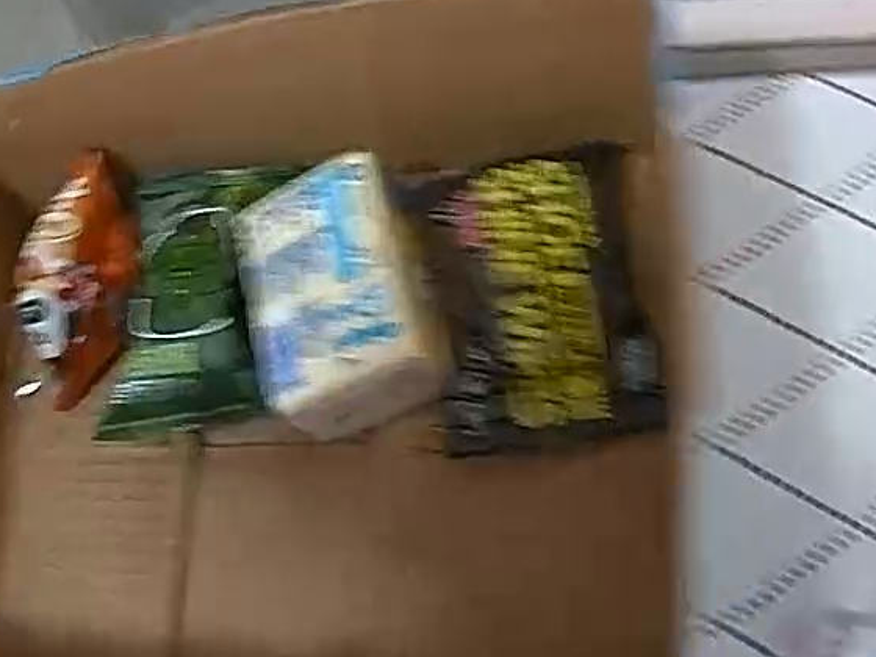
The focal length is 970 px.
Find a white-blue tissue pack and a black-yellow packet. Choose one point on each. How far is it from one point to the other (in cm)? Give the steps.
White-blue tissue pack: pixel (337, 290), depth: about 33.4 cm
Black-yellow packet: pixel (540, 297), depth: about 34.2 cm
Offset in the image plane: about 7.2 cm
Depth offset = 34.2 - 33.4 = 0.8 cm
Total distance = sqrt(offset in the image plane^2 + depth offset^2) = sqrt(7.2^2 + 0.8^2) = 7.2 cm
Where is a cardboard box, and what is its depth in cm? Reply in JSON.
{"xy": [266, 628], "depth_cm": 35.2}
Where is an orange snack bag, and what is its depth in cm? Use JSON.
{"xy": [72, 266], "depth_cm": 36.5}
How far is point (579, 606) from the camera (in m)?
0.331
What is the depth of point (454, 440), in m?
0.339
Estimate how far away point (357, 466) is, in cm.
36.3
